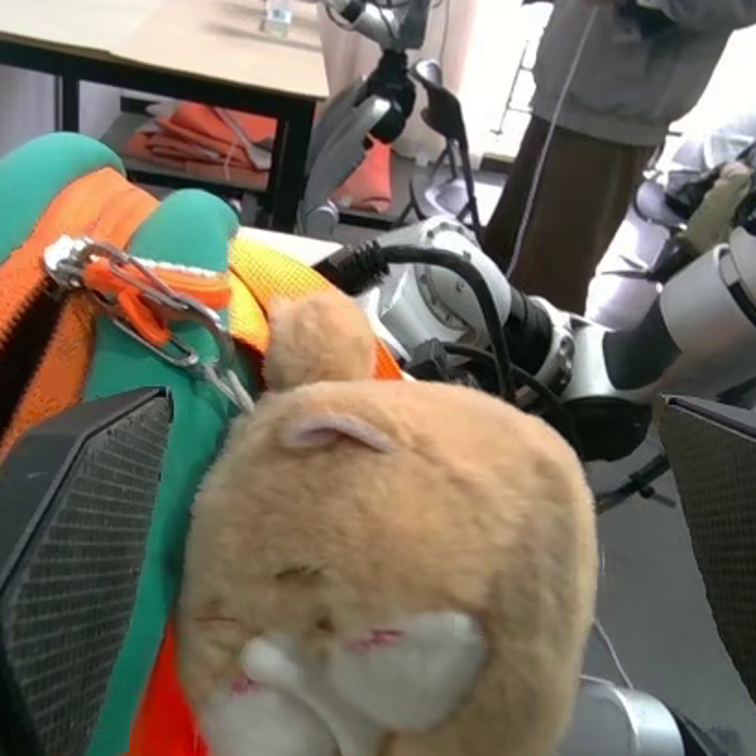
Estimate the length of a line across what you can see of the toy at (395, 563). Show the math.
True size ≈ 6.5 cm
Edges: (189, 539), (594, 588)
Apparent size = sqrt((594 - 189)^2 + (588 - 539)^2) = 408 px
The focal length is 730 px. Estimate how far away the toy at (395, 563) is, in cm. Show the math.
Distance from the camera = focal length * true size / apparent size = 730 * 6.5 / 408 = 11.6 cm
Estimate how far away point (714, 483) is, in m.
0.092
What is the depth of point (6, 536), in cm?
6.5
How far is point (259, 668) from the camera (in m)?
0.112
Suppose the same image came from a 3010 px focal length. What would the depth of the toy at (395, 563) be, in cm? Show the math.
Distance from the camera = focal length * true size / apparent size = 3010 * 6.5 / 408 = 48.0 cm
